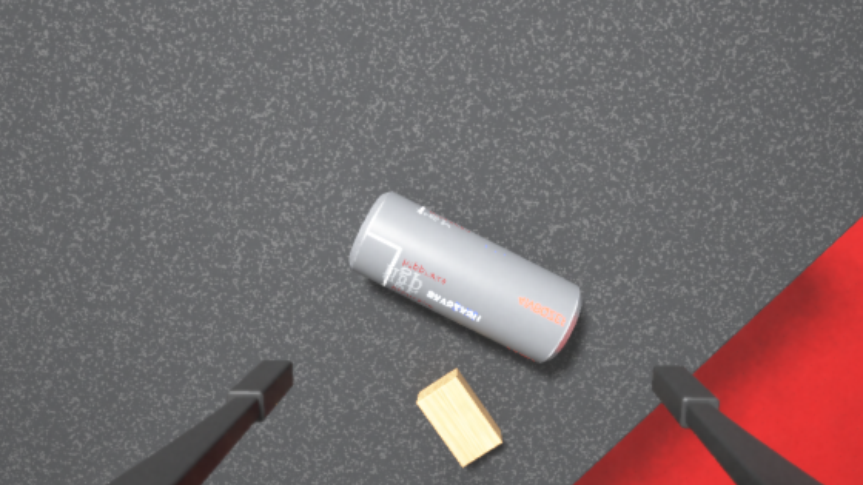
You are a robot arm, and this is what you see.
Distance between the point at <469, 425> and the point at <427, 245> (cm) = 12.5
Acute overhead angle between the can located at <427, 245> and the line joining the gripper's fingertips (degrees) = 26
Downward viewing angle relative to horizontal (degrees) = 84
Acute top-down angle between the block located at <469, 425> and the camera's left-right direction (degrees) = 56
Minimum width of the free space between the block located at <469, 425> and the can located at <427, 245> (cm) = 3.4
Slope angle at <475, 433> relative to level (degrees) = 0
